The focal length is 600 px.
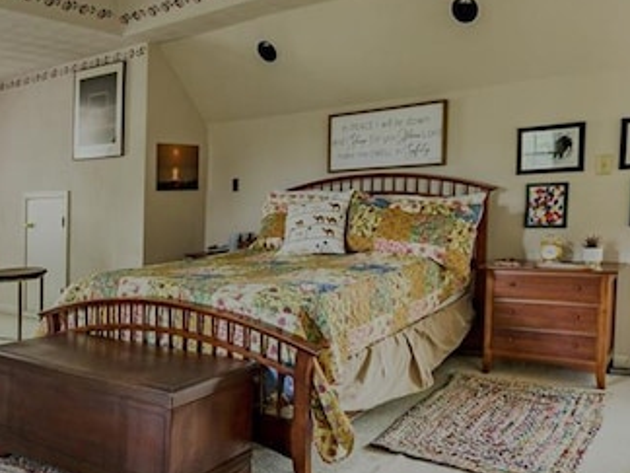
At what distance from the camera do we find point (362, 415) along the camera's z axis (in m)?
3.15

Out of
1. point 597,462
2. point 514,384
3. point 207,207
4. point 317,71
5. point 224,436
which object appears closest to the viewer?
point 224,436

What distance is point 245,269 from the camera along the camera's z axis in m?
3.23

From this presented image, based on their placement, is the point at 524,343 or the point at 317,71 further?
the point at 317,71

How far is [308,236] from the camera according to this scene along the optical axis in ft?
13.4

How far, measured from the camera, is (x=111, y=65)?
5.04 meters

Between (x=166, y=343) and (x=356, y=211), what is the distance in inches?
78.6

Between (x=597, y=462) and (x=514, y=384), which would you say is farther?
(x=514, y=384)

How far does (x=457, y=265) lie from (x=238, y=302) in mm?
1844

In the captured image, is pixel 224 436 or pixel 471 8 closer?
pixel 224 436

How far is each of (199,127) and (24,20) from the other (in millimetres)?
1811

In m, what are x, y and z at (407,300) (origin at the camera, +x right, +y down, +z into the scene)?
(0.47, 0.34, 3.27)

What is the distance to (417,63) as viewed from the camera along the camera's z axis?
4427 mm

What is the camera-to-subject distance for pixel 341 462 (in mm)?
2549

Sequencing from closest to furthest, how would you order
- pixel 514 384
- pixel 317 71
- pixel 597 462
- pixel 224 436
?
pixel 224 436, pixel 597 462, pixel 514 384, pixel 317 71

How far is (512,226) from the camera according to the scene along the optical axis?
4379 millimetres

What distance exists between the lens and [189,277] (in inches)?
111

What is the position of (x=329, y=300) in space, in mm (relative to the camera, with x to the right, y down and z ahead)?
(50, 263, 2495)

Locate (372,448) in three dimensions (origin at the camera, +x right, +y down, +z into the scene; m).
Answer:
(0.24, 0.94, 2.72)

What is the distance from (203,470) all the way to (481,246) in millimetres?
2859

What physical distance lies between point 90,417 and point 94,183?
3511mm

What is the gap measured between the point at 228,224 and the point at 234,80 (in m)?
1.30

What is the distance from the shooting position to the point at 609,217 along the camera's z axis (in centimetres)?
409
